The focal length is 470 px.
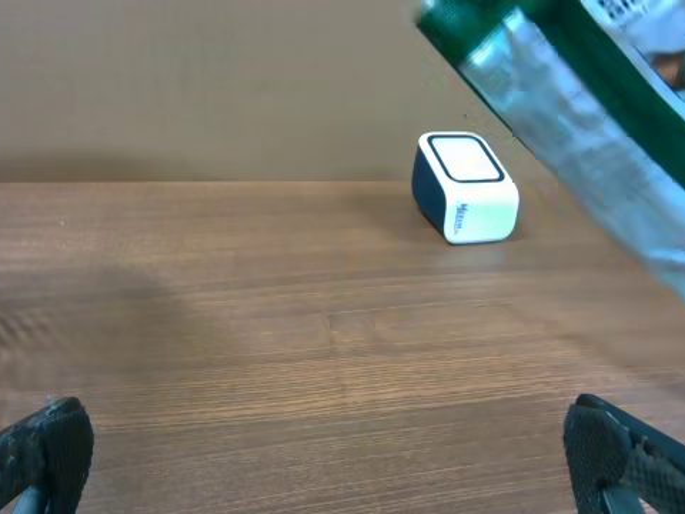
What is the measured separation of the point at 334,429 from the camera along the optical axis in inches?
11.34

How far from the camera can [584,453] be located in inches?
3.41

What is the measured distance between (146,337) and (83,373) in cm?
4.9

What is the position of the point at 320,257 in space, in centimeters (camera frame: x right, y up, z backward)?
(-2.2, -0.1, -45.7)

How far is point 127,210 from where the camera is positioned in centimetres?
50.6

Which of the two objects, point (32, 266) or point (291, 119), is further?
point (291, 119)

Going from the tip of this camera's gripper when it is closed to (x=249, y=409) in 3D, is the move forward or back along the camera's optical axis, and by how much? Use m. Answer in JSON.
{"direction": "forward", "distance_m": 0.200}

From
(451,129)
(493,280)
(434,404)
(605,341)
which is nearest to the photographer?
(434,404)

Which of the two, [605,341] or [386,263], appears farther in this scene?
[386,263]

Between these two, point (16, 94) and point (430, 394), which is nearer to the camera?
point (430, 394)

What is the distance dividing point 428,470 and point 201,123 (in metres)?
0.46

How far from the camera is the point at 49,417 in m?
0.08

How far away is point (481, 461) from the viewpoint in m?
0.28

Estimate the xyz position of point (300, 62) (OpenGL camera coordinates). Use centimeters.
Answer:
(-4.9, 22.6, -53.7)

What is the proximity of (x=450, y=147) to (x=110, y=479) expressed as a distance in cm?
44.5

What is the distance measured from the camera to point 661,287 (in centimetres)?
46.6

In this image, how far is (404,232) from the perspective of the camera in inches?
20.34

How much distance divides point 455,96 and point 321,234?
0.877ft

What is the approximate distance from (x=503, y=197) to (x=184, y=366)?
353 millimetres

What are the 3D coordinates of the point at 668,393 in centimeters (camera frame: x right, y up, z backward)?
(23.9, -10.0, -34.1)

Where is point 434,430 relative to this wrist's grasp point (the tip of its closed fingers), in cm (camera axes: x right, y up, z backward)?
(6.1, -7.6, -19.9)

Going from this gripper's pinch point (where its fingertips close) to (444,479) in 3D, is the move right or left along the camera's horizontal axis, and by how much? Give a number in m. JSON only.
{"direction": "right", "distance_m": 0.062}

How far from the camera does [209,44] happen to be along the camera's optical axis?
509 mm

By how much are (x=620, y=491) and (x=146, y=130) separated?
22.69 inches

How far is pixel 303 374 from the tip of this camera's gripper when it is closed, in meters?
0.23

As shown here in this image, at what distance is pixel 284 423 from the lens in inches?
11.36

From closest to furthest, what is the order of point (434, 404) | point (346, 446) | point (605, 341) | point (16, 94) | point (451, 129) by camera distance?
point (346, 446)
point (434, 404)
point (605, 341)
point (16, 94)
point (451, 129)
